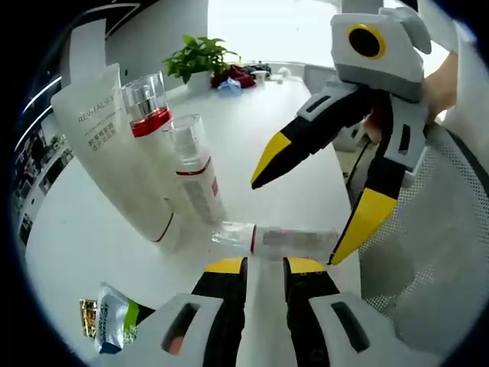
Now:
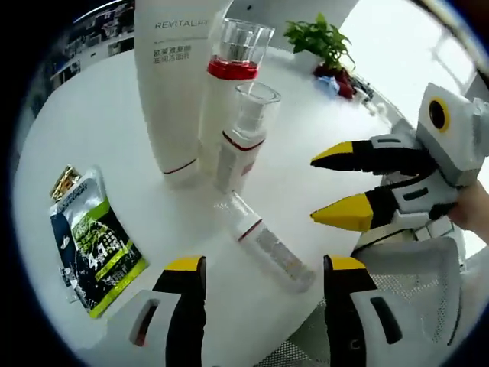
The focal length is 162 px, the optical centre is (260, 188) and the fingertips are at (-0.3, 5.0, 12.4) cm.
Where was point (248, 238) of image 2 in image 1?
[258, 246]
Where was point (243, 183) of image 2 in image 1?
[220, 201]
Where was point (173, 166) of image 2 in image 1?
[160, 231]
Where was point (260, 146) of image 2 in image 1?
[211, 162]
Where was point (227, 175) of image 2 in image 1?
[204, 203]
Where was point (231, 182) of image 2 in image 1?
[211, 206]
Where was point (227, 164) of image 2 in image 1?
[198, 195]
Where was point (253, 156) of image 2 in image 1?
[211, 172]
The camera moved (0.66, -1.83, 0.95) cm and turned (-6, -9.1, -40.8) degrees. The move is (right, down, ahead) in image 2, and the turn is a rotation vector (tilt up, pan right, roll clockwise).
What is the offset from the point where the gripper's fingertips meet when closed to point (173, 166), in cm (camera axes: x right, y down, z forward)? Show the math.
Same point in image 1: (160, 231)
Lens distortion: too large to triangulate
Depth ≈ 13.3 cm
Right of the camera ≈ -8.0 cm
Down from the camera ≈ -2.0 cm
From the fingertips = (right, down, depth) - fingertips = (-8.0, -2.0, 13.3) - (-0.3, 5.0, 12.4) = (-7.7, -7.0, 0.9) cm
Would closing now pinch that exact spot? no
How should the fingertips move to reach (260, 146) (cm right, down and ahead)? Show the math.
Same point in image 1: (211, 162)
Lens distortion: too large to triangulate
Depth ≈ 12.9 cm
Right of the camera = (x - centre x) × depth / focal length = (260 - 260) × 12.9 / 162 = 0.0 cm
Down from the camera = (y - centre y) × depth / focal length = (146 - 188) × 12.9 / 162 = -3.3 cm
From the fingertips = (right, down, depth) - fingertips = (0.0, -3.3, 12.9) - (-0.3, 5.0, 12.4) = (0.3, -8.3, 0.5) cm
Would closing now pinch that exact spot? no
